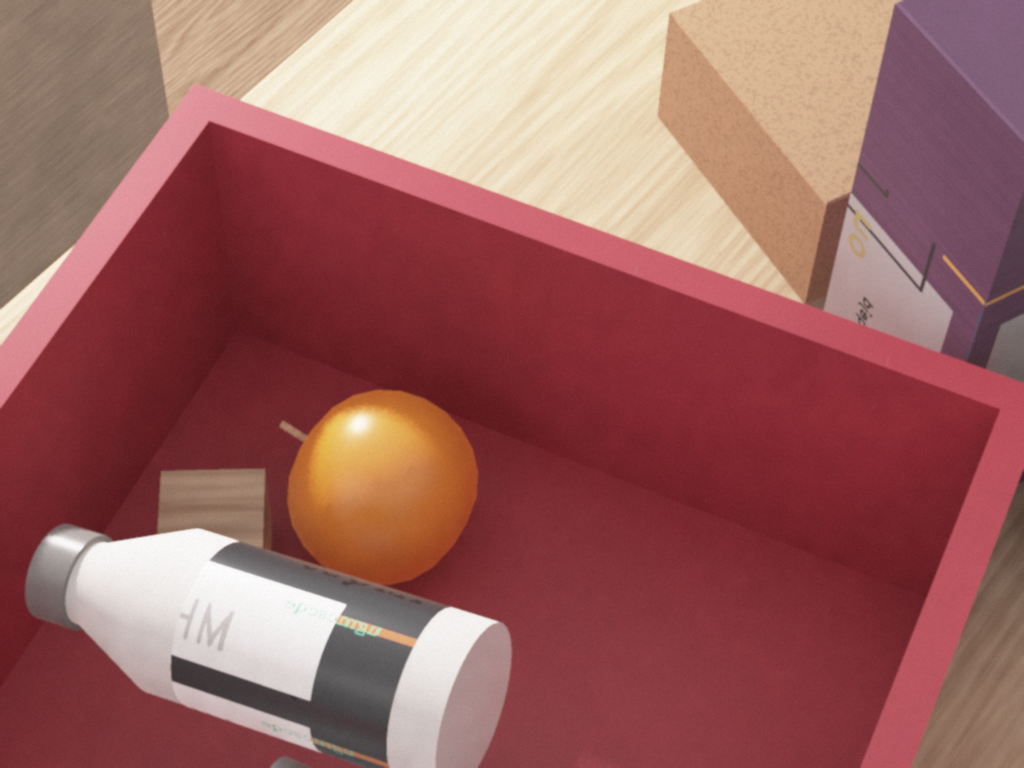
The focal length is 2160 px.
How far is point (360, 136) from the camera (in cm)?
87.8
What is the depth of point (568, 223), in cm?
69.9
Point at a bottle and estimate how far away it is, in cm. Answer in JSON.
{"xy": [282, 644], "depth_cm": 60.8}
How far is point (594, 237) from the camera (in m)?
0.695
